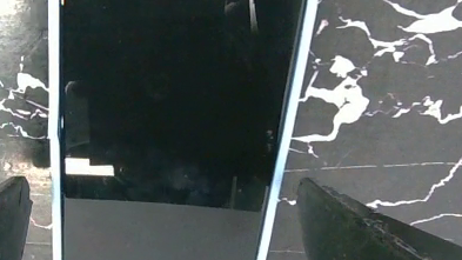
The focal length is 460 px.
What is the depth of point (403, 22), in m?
0.145
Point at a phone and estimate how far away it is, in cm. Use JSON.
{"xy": [181, 28], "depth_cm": 13.3}
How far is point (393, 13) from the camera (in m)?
0.144
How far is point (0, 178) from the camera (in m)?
0.162
